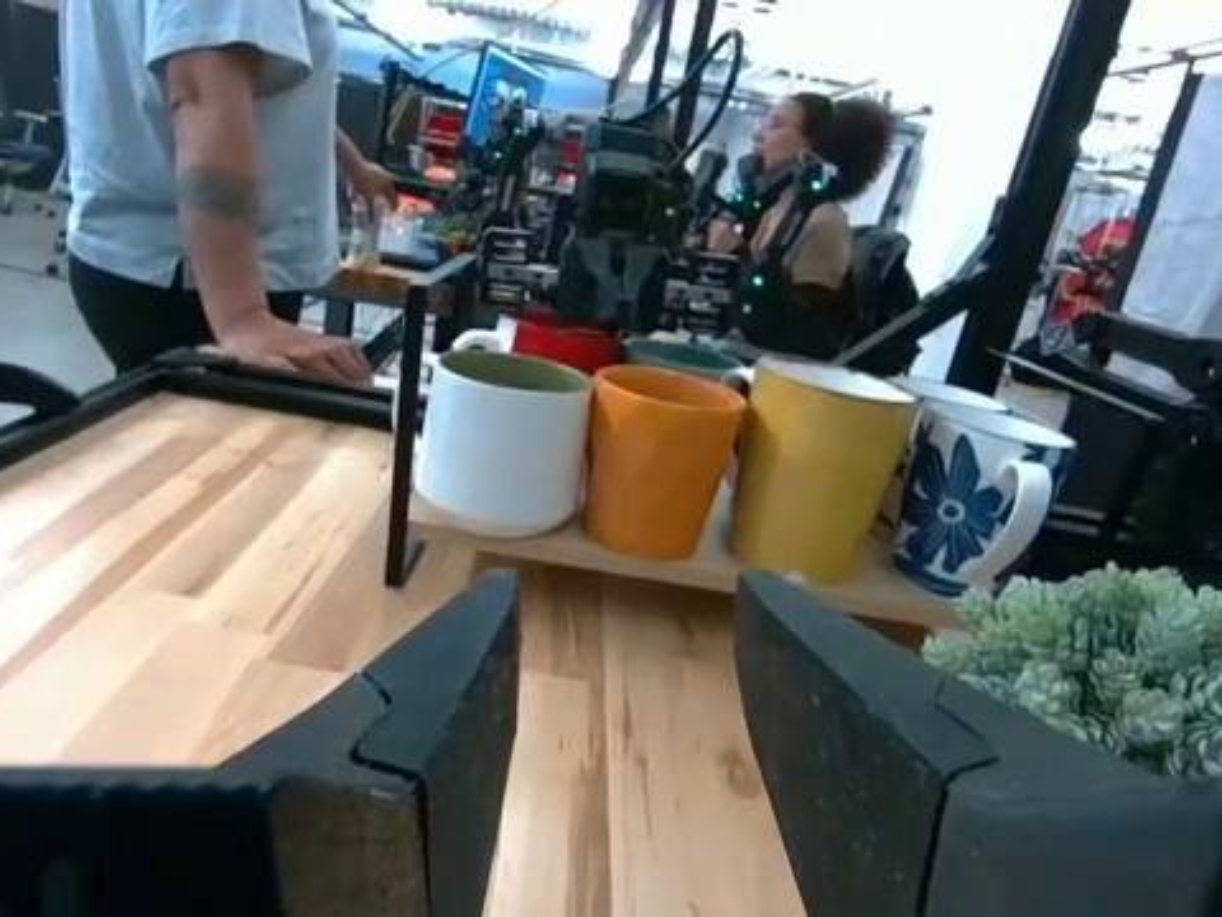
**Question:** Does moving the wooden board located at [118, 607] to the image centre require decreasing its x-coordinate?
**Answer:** no

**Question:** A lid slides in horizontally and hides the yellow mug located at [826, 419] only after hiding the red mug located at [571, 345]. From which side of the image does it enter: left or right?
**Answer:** left

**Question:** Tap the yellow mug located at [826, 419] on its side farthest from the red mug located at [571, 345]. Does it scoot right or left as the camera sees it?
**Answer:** left

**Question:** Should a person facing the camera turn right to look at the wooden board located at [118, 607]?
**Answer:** yes

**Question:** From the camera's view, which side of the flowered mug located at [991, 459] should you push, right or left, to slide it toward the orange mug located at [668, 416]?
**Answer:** right

